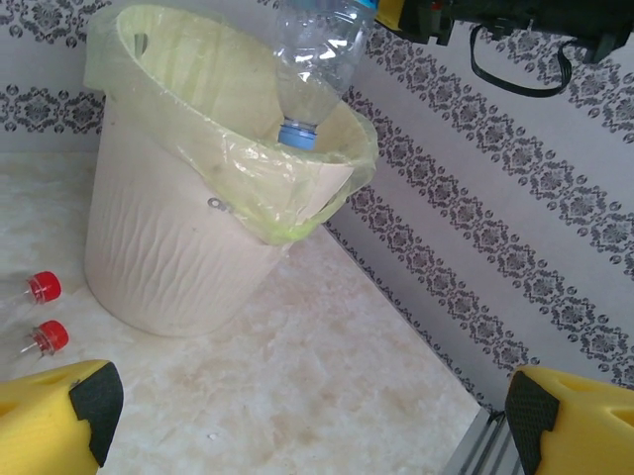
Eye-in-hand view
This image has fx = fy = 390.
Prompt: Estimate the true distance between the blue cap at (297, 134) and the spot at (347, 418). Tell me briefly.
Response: It's about 388 mm.

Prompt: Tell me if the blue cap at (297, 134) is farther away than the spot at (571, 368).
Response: No.

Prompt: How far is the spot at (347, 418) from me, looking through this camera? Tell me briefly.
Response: That's 524 mm.

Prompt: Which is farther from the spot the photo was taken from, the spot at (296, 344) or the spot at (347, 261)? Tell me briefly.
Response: The spot at (347, 261), by depth.

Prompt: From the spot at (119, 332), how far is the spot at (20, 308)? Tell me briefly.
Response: They're about 102 mm apart.

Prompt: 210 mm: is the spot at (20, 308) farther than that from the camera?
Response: Yes.

